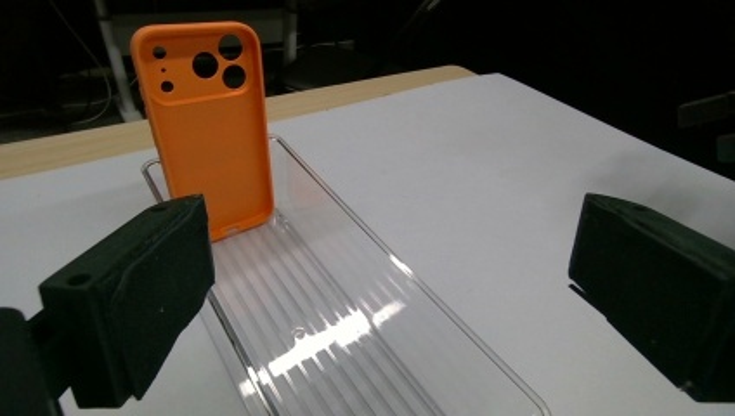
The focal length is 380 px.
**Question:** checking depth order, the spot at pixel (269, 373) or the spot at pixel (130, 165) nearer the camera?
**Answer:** The spot at pixel (269, 373), by the look of it.

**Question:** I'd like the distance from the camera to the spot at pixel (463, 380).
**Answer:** Maybe 24.4 centimeters.

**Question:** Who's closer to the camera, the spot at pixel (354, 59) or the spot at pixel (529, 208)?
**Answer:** It looks like the spot at pixel (529, 208) is nearer.

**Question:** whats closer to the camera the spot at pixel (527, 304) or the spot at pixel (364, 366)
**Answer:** The spot at pixel (364, 366) is in front.

